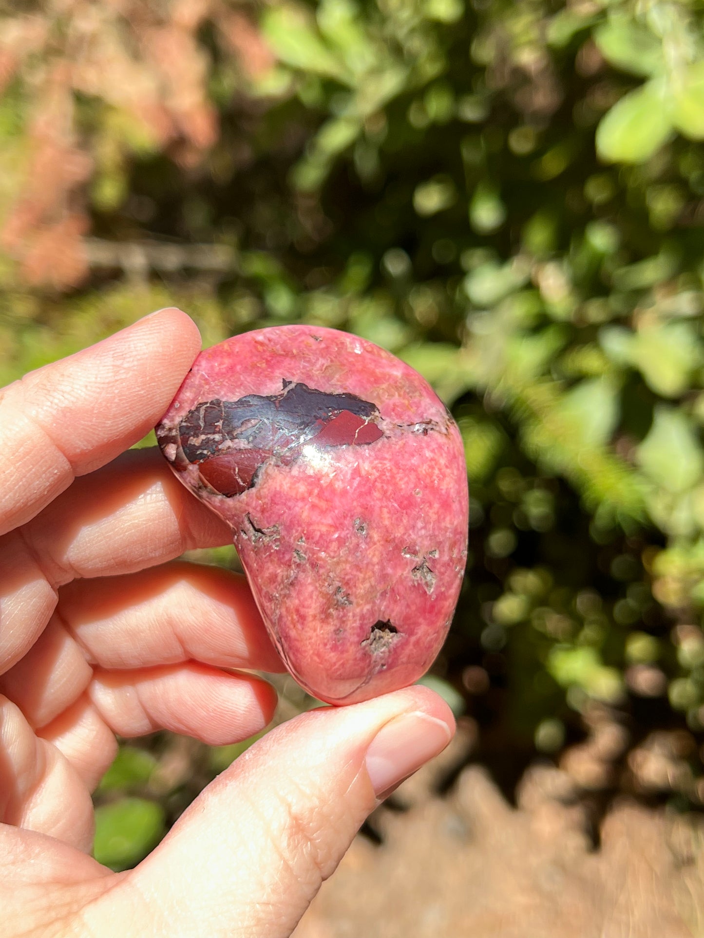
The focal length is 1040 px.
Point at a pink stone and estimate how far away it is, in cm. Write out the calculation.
Pixel: (329, 500)
Edge pixels: (256, 331), (410, 683)
Span in the image = sqrt((410 - 256)^2 + (683 - 331)^2) = 384 px
Physical span ≈ 6.0 cm
Depth = focal length * physical span / span in the image = 1040 * 6.0 / 384 = 16.2 cm
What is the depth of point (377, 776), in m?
0.17
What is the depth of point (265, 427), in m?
0.16
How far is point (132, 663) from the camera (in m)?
0.21
